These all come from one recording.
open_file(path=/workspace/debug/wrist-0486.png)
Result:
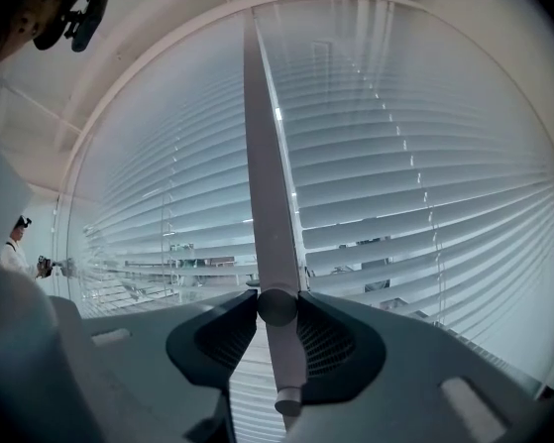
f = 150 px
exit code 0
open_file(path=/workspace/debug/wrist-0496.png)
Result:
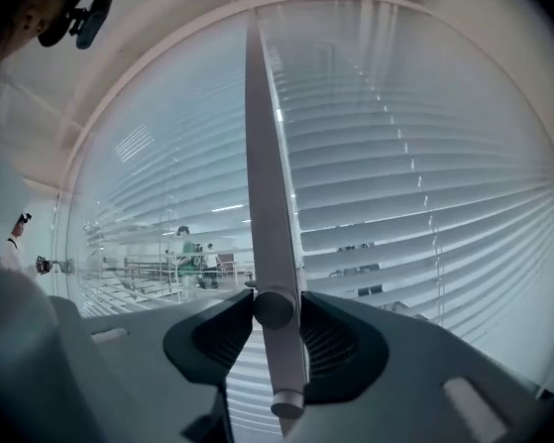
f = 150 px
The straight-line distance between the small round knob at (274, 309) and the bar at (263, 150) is 5.0 in.
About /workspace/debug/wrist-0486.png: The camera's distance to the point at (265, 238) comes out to 4.5 in.
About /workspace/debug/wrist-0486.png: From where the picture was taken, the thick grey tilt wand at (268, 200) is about 4.6 in away.
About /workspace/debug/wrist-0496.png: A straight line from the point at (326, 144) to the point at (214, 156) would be 6.0 in long.
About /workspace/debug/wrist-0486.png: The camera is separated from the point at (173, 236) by 7.8 in.
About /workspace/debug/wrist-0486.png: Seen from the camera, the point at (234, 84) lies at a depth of 8.3 in.
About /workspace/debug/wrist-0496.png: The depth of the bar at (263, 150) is 4.8 in.
